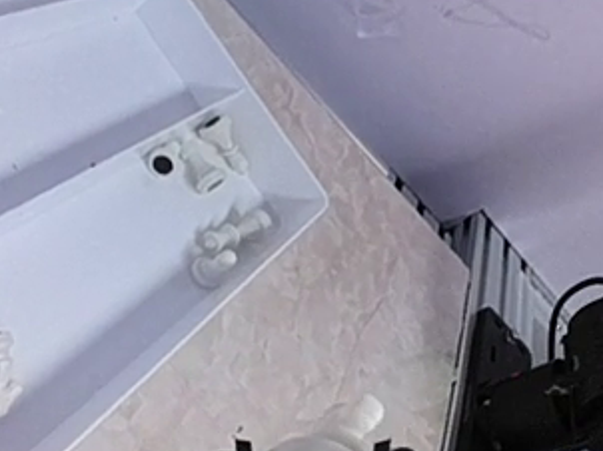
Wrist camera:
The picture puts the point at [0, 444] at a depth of 9.4 in.
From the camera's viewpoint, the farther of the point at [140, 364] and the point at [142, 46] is the point at [142, 46].
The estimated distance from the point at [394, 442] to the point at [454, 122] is 11.5 in.
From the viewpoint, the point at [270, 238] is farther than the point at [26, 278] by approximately 4.1 in.
